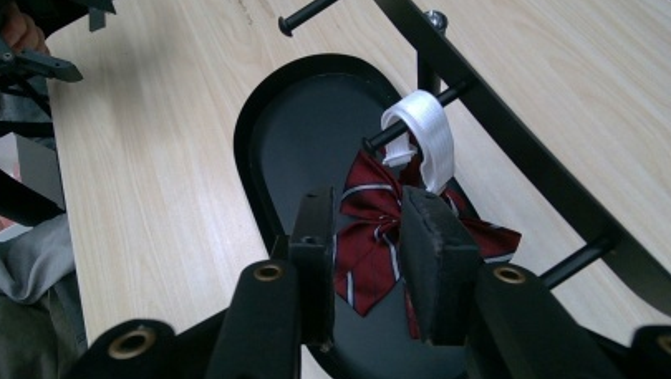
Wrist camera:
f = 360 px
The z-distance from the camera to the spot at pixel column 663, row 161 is 27.5 cm.
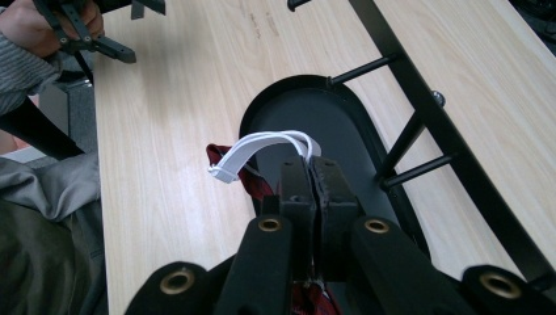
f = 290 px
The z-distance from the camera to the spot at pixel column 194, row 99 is 40.2 cm.
